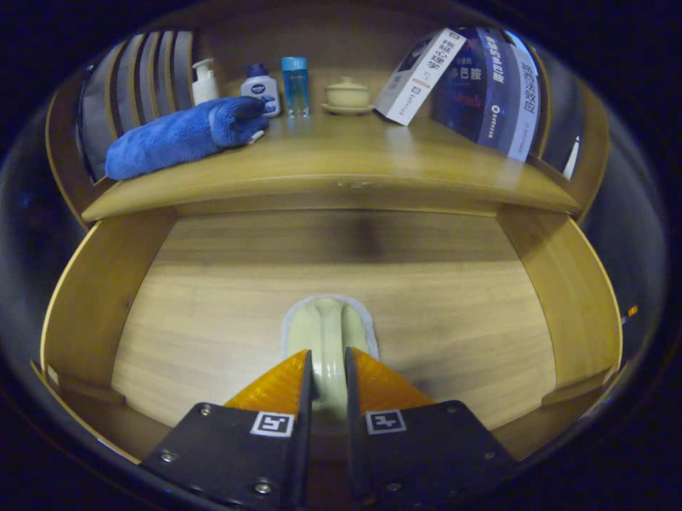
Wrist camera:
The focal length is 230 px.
From this vantage point, how far off is the spot at pixel (355,279) in metres? Leave out the unit. 0.226
In this picture, how far from the camera is the countertop at (354,167) in metres? Leave out the unit. 0.149
What's the z-distance of the spot at pixel (160,330) from the camera in metres? Leave out the unit. 0.171
In this picture, how far from the camera is the spot at pixel (300,377) in metres? Leave out the unit. 0.098
whats closer to the camera the spot at pixel (223,381) or the spot at pixel (290,204) spot at pixel (223,381)
From where this photo was taken, how far away is the spot at pixel (505,362) in metres? Leave out the unit. 0.158
What distance is the spot at pixel (384,274) from the camera at in metres? Leave out the unit. 0.232
